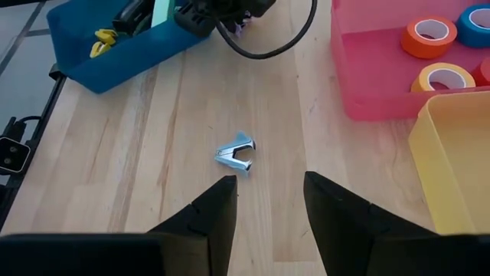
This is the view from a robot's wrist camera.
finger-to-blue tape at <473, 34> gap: 421mm
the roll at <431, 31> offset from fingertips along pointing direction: 297mm
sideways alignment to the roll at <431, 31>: right by 260mm
